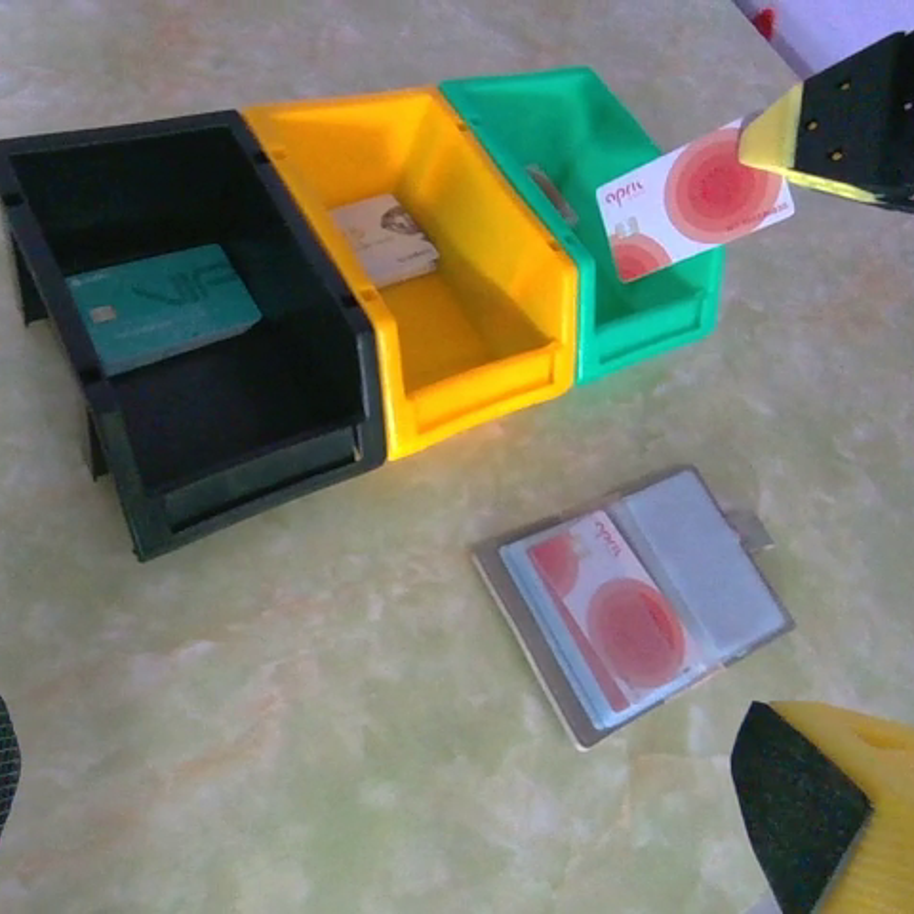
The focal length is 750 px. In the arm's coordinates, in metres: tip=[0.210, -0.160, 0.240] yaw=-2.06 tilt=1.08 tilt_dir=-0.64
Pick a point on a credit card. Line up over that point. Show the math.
Credit card: at (690, 197)
Spot straight below the gripper: (212, 833)
Error right in the picture: about 0.183 m
Error up in the picture: about 0.274 m
Picture right, in the arm's axes = (cos(yaw), sin(yaw)) = (cos(-2.06), sin(-2.06)) = (-0.470, -0.883)
Picture up, in the arm's axes = (-sin(yaw), cos(yaw)) = (0.883, -0.470)
Move = error right * picture right + error up * picture up = 0.183 * (-0.470, -0.883) + 0.274 * (0.883, -0.470) = (0.156, -0.290) m
New position = tip + move = (0.210, -0.160) + (0.156, -0.290) = (0.366, -0.450) m
Length of the move = sqrt(0.156^2 + (-0.290)^2) = 0.329 m
Lined up to begin with (within 0.02 m)? 0.329 >= 0.02, so no
